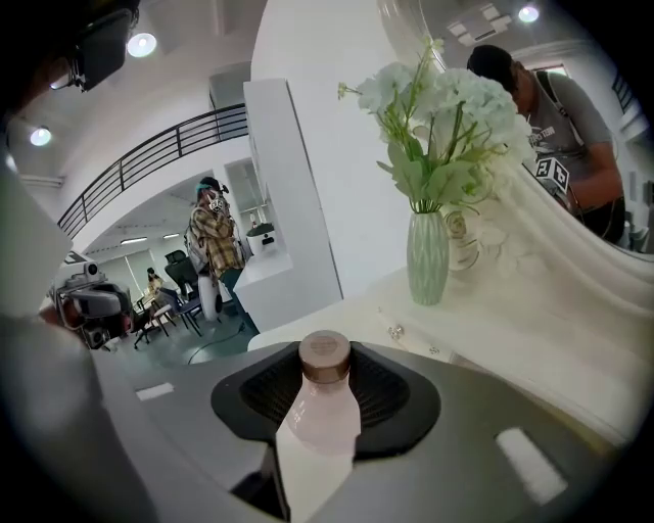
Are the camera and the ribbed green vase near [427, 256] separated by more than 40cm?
nope
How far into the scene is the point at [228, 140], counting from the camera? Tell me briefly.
About 213.2cm.
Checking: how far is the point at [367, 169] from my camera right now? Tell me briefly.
It's 40.6cm away.
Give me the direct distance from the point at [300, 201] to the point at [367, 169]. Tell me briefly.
roughly 49.9cm
